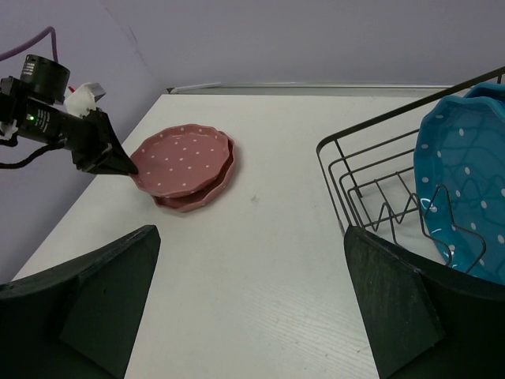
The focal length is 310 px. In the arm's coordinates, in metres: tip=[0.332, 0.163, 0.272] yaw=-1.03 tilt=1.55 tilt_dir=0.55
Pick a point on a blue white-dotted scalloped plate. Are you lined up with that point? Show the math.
Blue white-dotted scalloped plate: pixel (461, 181)
Where the gripper would land if lowered straight down: (347, 351)
Gap right in the picture ≈ 0.150 m
Gap up in the picture ≈ 0.120 m
Picture right, in the arm's axes = (cos(yaw), sin(yaw)) = (cos(-1.03), sin(-1.03)) = (0.515, -0.857)
Picture up, in the arm's axes = (-sin(yaw), cos(yaw)) = (0.857, 0.515)
Move = gap right × picture right + gap up × picture up = 0.150 × (0.515, -0.857) + 0.120 × (0.857, 0.515) = (0.180, -0.067) m
Goal = tip + move = (0.332, 0.163) + (0.180, -0.067) = (0.512, 0.096) m
Distance to move = √(0.180² + (-0.067)²) = 0.192 m
Lined up (within 0.02 m)? 0.192 ≥ 0.02, so no
